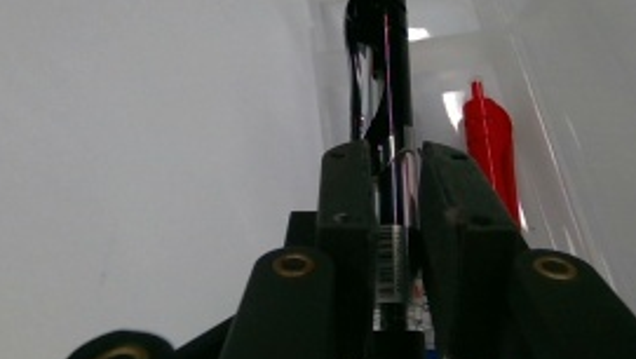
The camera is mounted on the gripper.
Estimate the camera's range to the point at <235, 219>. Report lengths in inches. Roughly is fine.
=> 7 in
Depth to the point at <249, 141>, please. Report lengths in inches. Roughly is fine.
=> 8 in
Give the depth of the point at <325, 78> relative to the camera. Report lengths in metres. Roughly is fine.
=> 0.20 m
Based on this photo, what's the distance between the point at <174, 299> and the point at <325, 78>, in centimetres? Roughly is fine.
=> 10 cm
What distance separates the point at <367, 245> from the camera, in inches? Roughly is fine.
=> 3 in
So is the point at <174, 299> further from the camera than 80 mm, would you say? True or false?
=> True
